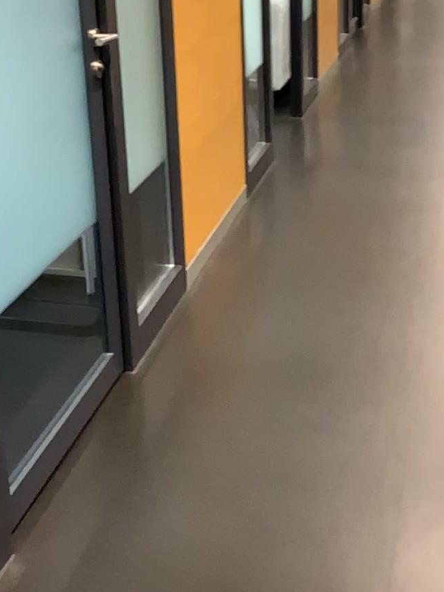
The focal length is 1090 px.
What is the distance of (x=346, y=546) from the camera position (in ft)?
8.08

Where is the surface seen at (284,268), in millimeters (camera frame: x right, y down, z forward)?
(233, -102, 4020)

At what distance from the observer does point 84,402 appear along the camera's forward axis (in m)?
3.07

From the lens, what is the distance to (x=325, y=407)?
120 inches

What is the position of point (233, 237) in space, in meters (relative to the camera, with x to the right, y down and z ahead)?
(0.05, -0.23, 4.33)

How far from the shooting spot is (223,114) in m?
4.17

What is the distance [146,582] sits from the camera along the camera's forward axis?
2.38 m

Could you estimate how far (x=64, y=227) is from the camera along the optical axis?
9.26ft

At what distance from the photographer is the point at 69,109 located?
2796 mm

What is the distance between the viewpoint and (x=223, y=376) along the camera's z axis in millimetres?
3247

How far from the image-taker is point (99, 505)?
266cm
